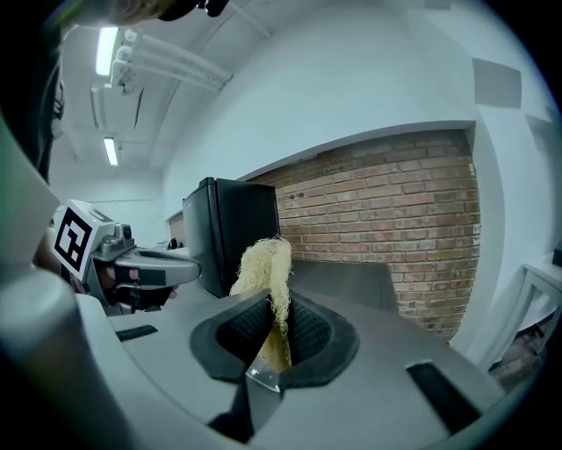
1. Which would the camera see as farther away: the spot at pixel column 246, row 272 or the spot at pixel column 199, row 273?
The spot at pixel column 199, row 273.
2. depth of the spot at pixel column 162, row 243 relative to the spot at pixel column 197, row 192, how much more
Roughly 231.8cm.
3. Could you work out the distance between the spot at pixel column 162, row 243 and the soft loofah near column 262, row 263?
Roughly 414.5cm.
4. What distance separates the soft loofah near column 262, row 263 from the camera?
Roughly 11.6cm.
5. Quick one: the spot at pixel column 252, row 283 nearer the lens than the spot at pixel column 195, row 155? True or false?
True.
